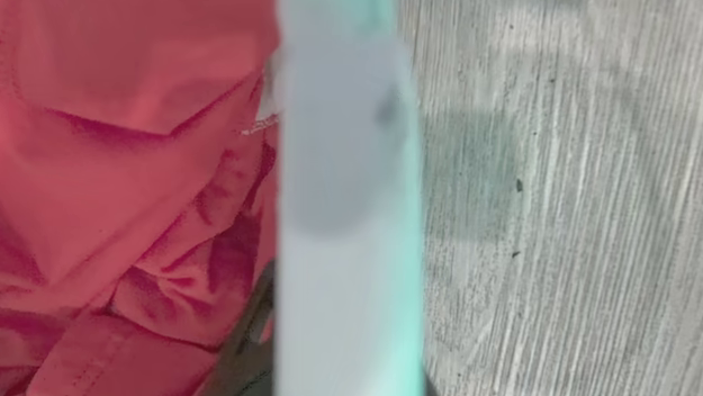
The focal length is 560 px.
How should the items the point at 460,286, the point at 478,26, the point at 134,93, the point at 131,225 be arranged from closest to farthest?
the point at 134,93
the point at 131,225
the point at 478,26
the point at 460,286

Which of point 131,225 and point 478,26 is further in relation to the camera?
point 478,26

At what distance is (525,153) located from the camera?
203 millimetres

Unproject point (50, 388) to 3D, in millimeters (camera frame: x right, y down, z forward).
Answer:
(-96, 61, 170)

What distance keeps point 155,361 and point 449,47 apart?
0.485 feet

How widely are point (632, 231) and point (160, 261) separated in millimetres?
164

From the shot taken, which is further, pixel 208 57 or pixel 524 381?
pixel 524 381

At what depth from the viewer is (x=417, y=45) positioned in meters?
0.198

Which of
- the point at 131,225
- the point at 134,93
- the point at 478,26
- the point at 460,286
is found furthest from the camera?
the point at 460,286

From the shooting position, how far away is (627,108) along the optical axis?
0.633 feet

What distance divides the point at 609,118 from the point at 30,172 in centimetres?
18.5

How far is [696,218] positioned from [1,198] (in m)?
0.227

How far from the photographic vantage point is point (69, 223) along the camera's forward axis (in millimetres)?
157

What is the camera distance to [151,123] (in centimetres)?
14.4

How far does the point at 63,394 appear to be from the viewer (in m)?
0.171

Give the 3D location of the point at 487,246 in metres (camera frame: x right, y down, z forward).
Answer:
(0.051, 0.018, 0.215)

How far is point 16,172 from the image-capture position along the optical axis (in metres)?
0.149

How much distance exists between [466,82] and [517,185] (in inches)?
1.66

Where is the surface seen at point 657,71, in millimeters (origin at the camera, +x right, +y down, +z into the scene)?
(101, -42, 188)

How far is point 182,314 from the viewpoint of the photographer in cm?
18.1

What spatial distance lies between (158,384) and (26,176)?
7.9 cm

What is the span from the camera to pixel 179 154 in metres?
0.152
